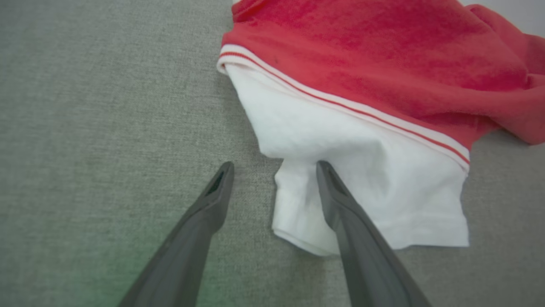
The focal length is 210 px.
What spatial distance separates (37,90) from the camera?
0.09m

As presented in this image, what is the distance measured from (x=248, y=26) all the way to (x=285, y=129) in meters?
0.08

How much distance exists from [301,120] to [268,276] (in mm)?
66

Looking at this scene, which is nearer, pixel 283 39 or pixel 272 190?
pixel 272 190

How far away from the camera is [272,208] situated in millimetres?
92

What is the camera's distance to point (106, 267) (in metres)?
0.07

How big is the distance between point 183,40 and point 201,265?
124mm

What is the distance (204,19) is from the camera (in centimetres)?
14.3

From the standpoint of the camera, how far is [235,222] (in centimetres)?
8.7

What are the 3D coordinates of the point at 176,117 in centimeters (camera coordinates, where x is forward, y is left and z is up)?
(10.1, 4.5, 1.5)

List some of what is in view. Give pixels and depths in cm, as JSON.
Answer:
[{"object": "white panel", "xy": [362, 179], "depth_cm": 9.8}]

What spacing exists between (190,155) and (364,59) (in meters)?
0.13

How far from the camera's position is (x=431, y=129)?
125 millimetres

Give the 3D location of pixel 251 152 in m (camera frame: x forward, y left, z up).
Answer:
(0.101, 0.009, -0.002)

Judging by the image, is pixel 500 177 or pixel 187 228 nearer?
pixel 187 228

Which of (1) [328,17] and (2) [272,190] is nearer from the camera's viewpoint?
(2) [272,190]

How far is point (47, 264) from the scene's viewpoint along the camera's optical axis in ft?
0.22

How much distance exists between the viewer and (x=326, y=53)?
137mm
